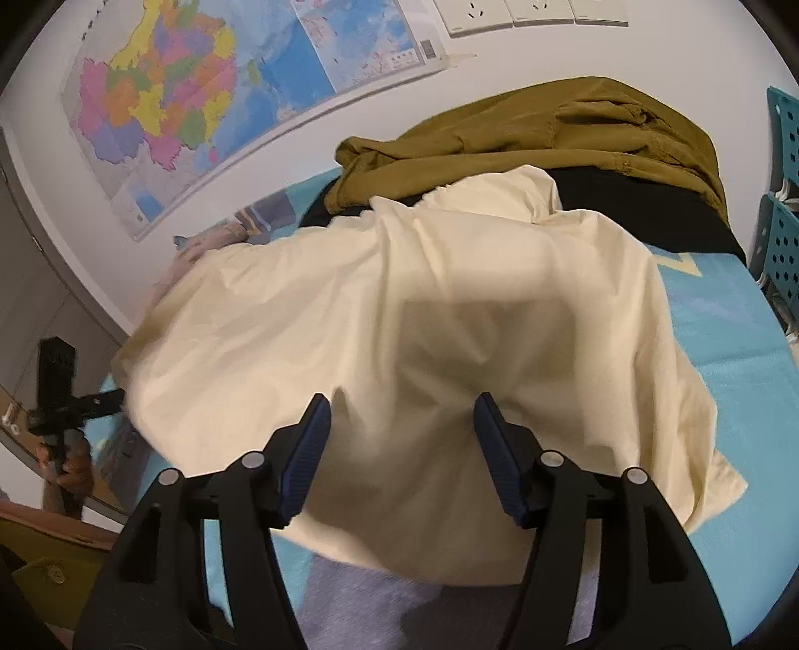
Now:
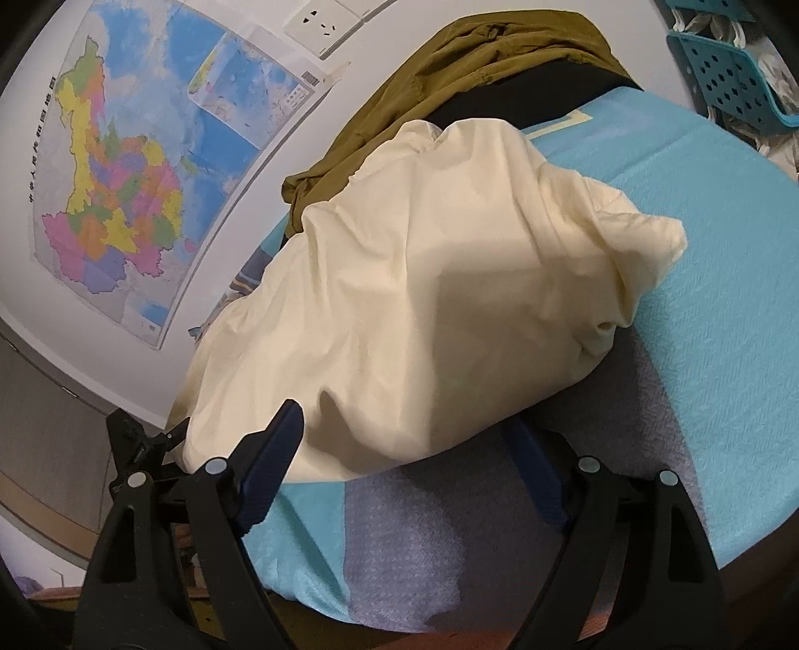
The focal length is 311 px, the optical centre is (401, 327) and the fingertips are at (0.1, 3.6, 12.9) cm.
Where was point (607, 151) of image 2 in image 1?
[706, 330]
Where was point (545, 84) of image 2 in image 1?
[676, 212]
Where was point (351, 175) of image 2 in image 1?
[439, 186]
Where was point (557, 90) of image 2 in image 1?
[683, 224]
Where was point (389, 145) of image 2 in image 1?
[499, 179]
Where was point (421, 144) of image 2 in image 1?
[537, 203]
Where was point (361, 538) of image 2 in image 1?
[325, 603]
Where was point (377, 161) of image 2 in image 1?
[480, 188]
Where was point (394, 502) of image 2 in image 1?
[375, 589]
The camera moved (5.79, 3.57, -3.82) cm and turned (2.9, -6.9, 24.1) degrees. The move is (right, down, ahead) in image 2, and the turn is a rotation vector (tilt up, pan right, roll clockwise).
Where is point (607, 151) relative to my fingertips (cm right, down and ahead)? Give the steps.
Same point in image 1: (706, 330)
Lens distortion: too large to triangulate
Estimated depth ≈ 13.7 cm
Right of the camera ≈ 12.7 cm
Down from the camera ≈ -10.8 cm
From the fingertips = (right, down, depth) − fingertips = (12.7, -10.8, 13.7) − (0.1, 3.6, 12.9) = (12.6, -14.4, 0.8) cm
Between the fingers? no
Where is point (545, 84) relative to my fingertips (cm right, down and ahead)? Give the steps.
Same point in image 1: (676, 212)
Lens distortion: too large to triangulate
Estimated depth ≈ 17.4 cm
Right of the camera ≈ 11.8 cm
Down from the camera ≈ -19.9 cm
From the fingertips = (right, down, depth) − fingertips = (11.8, -19.9, 17.4) − (0.1, 3.6, 12.9) = (11.7, -23.5, 4.5) cm
Between the fingers? no
